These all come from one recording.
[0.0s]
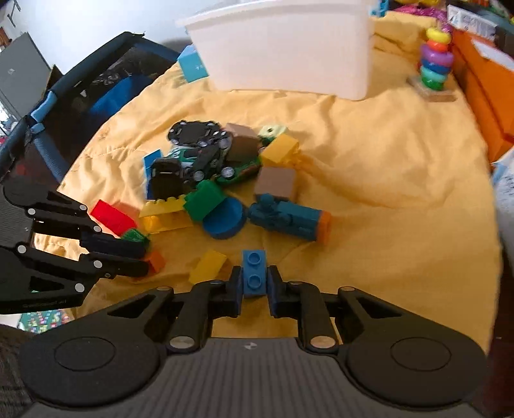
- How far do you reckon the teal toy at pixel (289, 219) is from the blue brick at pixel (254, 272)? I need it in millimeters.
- About 48 millimetres.
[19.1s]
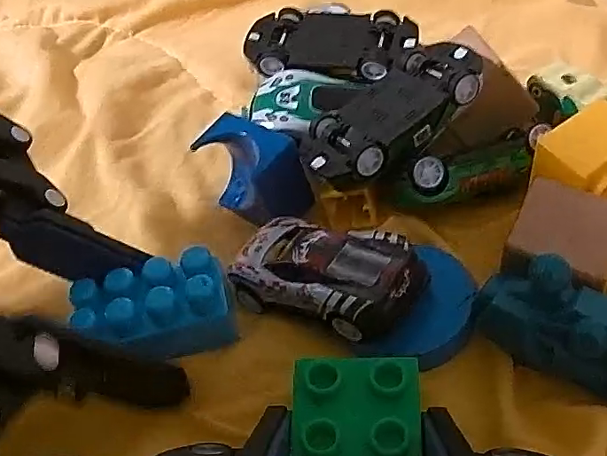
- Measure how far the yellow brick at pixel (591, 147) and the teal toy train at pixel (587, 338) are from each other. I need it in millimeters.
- About 61 millimetres.
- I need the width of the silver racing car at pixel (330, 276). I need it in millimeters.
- About 25 millimetres.
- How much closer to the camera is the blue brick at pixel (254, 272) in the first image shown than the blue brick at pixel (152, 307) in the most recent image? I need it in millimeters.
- 38 millimetres.
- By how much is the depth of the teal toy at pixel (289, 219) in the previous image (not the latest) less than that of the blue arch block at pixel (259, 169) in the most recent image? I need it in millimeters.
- 31 millimetres.
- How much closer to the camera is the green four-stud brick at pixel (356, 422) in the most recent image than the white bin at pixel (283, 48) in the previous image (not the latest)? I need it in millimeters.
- 93 millimetres.
